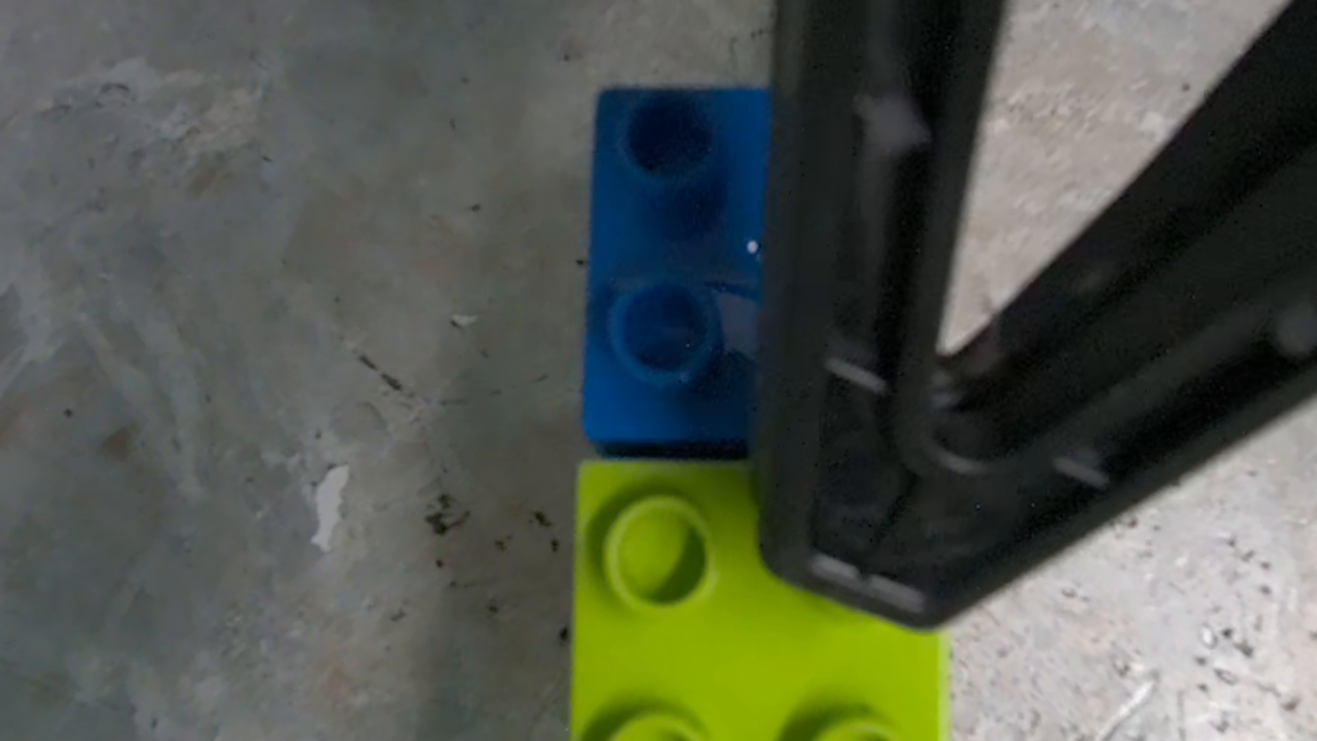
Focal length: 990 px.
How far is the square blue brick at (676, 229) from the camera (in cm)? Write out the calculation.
Physical size ≈ 3.3 cm
Opposite edges: (667, 454), (683, 88)
Size in pixels = √((683 - 667)² + (454 - 88)²) = 366 px
Distance from the camera = focal length · physical size / size in pixels = 990 · 3.3 / 366 = 8.9 cm
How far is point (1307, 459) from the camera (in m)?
0.144
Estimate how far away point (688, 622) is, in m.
0.083
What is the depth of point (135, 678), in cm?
13.9
